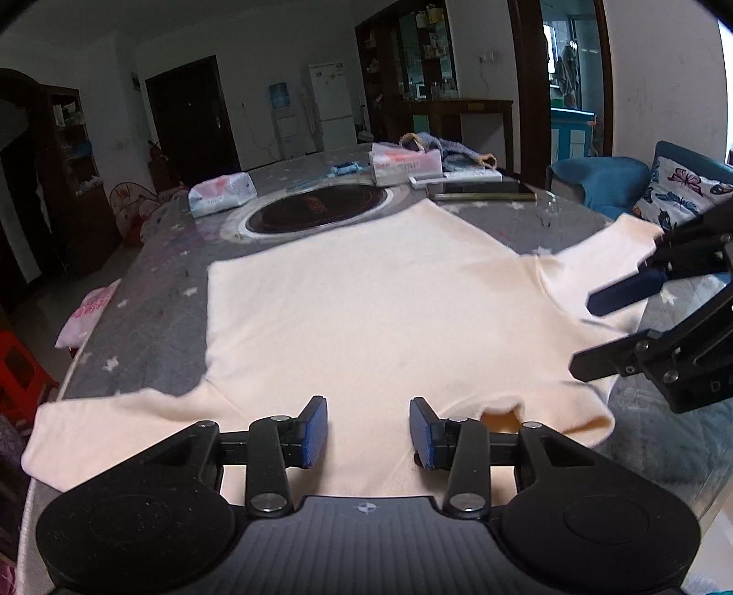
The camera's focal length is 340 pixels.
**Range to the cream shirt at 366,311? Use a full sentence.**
The picture puts the cream shirt at 366,311 at a depth of 10.2 inches.

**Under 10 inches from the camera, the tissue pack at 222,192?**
no

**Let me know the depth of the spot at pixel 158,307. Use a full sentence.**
The spot at pixel 158,307 lies at roughly 13.3 inches from the camera.

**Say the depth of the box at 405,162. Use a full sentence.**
Relative to the camera, the box at 405,162 sits at a depth of 21.0 inches.

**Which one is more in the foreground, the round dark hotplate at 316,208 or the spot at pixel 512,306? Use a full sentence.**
In this photo, of the round dark hotplate at 316,208 and the spot at pixel 512,306, the one closer to the camera is the spot at pixel 512,306.

